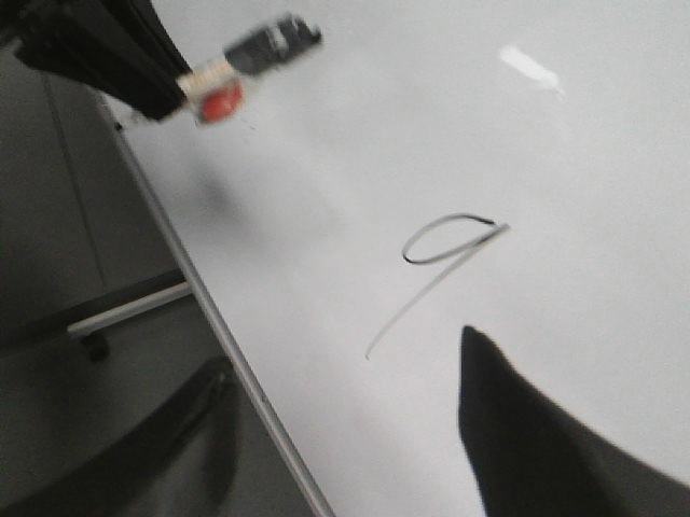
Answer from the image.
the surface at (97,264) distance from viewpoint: 110.2 centimeters
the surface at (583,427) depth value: 7.9 centimeters
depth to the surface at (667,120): 28.6 centimeters
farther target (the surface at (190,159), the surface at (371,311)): The surface at (190,159)
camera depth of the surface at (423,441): 36.9 centimeters
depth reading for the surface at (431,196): 37.8 centimeters
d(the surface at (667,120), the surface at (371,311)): 22.6 centimeters
